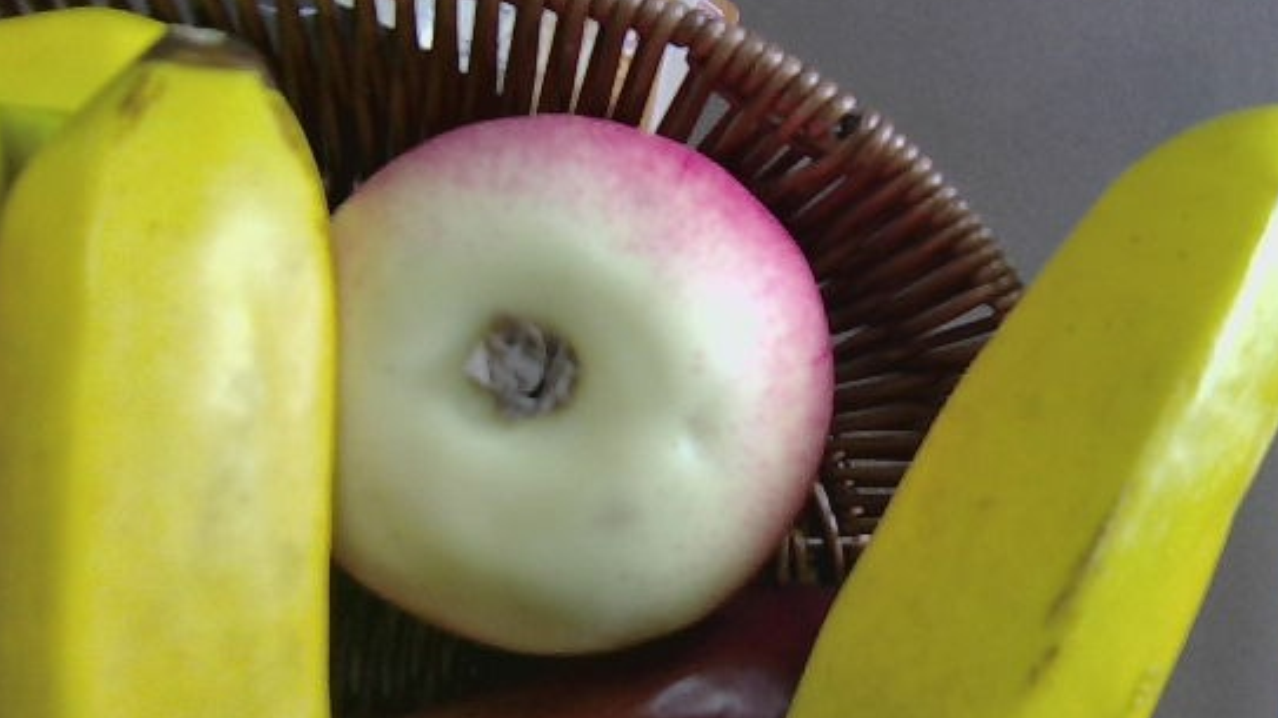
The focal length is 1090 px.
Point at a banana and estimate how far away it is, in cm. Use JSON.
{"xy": [992, 660], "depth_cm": 10.4}
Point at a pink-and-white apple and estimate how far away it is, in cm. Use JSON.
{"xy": [589, 347], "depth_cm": 13.4}
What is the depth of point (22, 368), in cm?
10.9
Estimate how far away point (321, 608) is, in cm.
11.9
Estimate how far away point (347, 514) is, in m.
0.14
